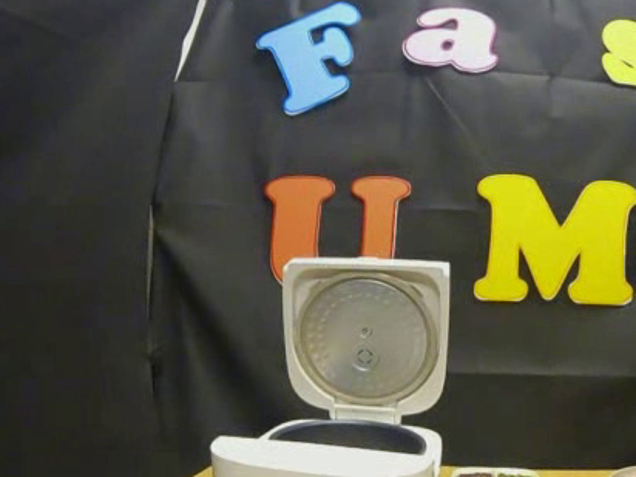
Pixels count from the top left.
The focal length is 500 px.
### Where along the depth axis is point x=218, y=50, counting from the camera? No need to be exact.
1.23 meters

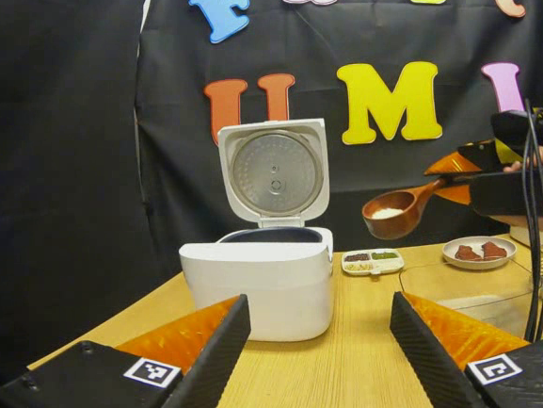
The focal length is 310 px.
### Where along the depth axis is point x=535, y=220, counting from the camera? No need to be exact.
0.18 meters

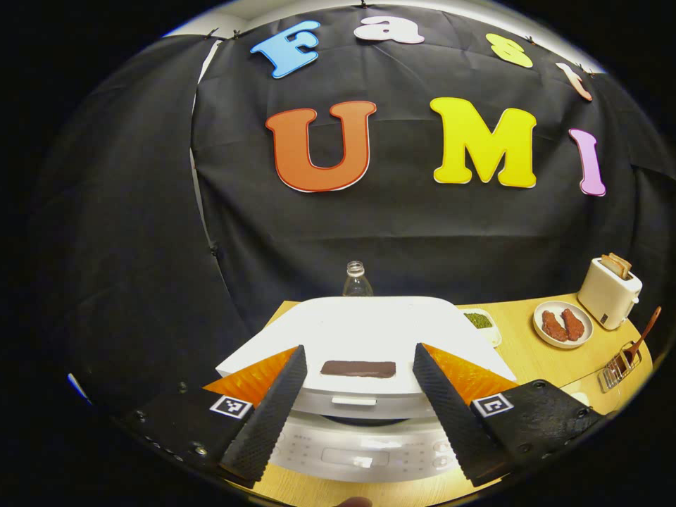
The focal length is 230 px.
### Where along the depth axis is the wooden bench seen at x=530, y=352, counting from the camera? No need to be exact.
0.32 meters

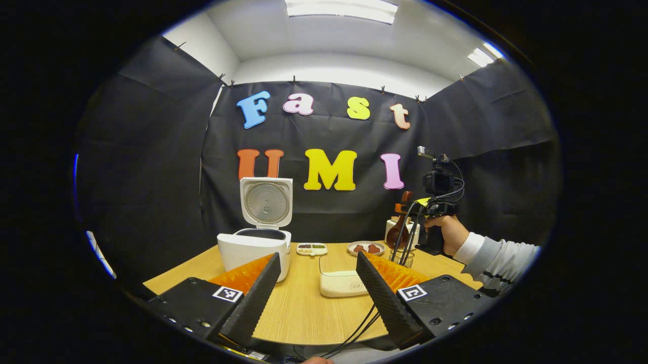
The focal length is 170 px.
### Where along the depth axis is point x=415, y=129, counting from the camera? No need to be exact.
1.11 meters

